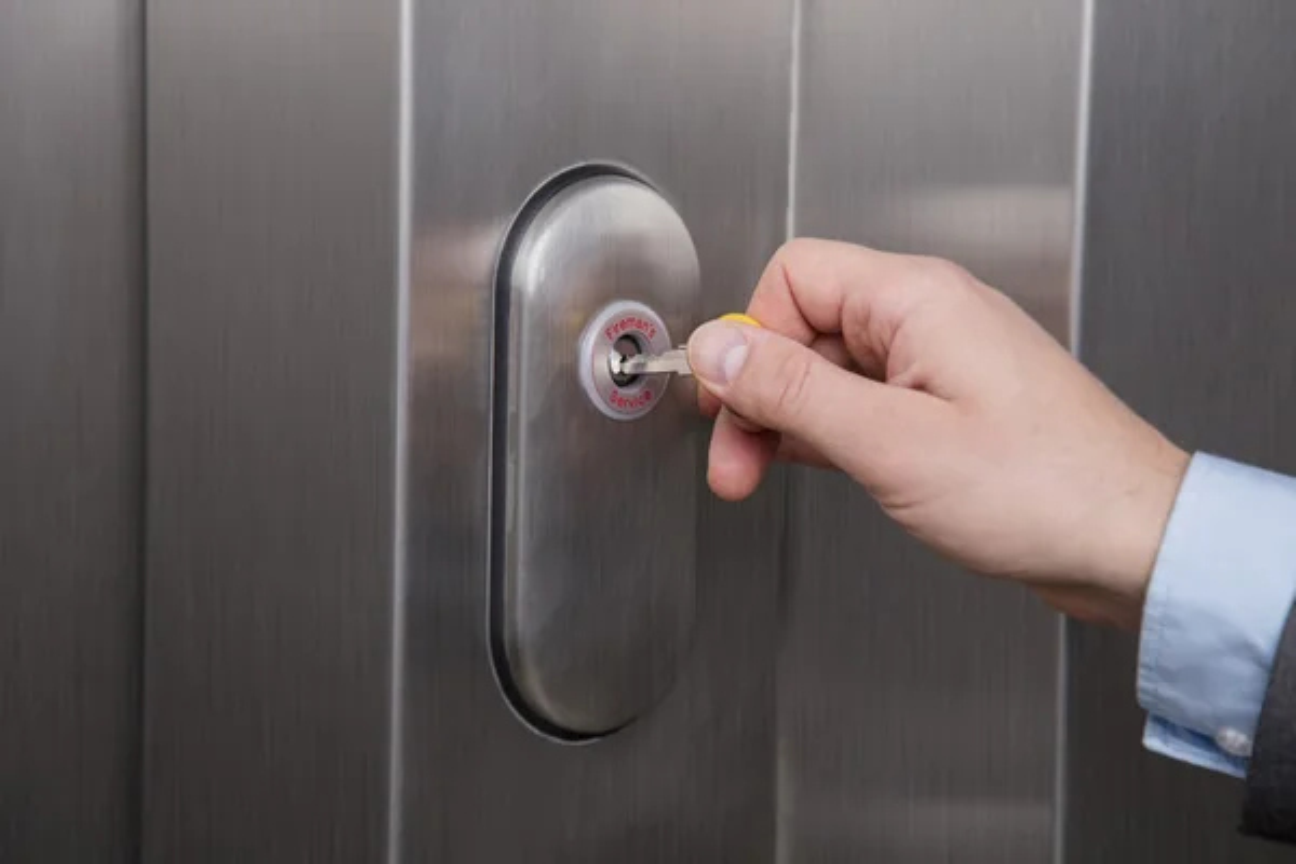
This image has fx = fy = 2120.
For this image, determine the depth of the key @ (666,357). Measure in centimetres.
67.0 centimeters

Judging from the image, how far is the key @ (666,357) from the oval metal plate @ (590,461) (centimetres)?
4.3 centimeters

What is the length of the oval metal plate at its widest or tallest, whichever is longer (centimetres)?
17.6 centimeters

How wide do my fingers need to spread to hold the oval metal plate (centimetres)?
6.1 centimeters

